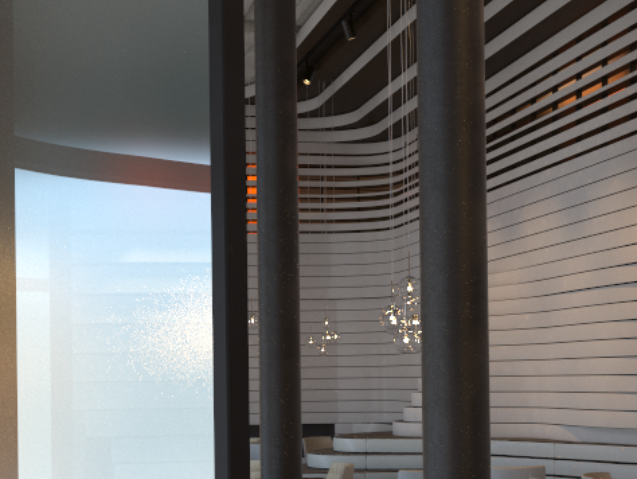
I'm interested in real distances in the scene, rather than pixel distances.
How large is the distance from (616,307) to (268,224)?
3.61 meters

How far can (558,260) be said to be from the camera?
12934mm

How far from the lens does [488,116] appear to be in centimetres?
1521

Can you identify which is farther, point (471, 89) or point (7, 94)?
point (471, 89)

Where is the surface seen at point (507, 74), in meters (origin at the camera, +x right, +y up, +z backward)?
(2.31, 2.00, -14.61)

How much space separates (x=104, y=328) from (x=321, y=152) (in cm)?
1755

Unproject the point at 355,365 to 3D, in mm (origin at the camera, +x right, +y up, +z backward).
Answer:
(583, -1992, -18744)

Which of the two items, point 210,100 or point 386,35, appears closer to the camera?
point 210,100

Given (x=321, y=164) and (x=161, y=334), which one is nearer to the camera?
(x=161, y=334)

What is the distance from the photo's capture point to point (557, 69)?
13368mm

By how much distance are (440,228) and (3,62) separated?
15.0ft

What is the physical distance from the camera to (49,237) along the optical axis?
192 centimetres

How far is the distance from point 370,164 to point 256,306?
115 inches

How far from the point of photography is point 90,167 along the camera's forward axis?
1903mm

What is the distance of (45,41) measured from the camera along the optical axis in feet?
6.42

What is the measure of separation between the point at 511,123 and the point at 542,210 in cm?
159

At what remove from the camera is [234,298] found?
5.73 ft

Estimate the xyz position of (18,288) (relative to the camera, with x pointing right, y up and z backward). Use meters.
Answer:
(-0.47, -0.08, -1.93)

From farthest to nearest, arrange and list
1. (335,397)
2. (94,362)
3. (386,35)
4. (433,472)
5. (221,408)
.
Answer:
(335,397)
(386,35)
(433,472)
(94,362)
(221,408)

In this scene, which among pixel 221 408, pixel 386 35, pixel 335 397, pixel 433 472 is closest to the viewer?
pixel 221 408

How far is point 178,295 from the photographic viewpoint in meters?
1.81

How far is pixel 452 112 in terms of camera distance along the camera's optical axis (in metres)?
6.45

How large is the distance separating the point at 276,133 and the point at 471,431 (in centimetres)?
506
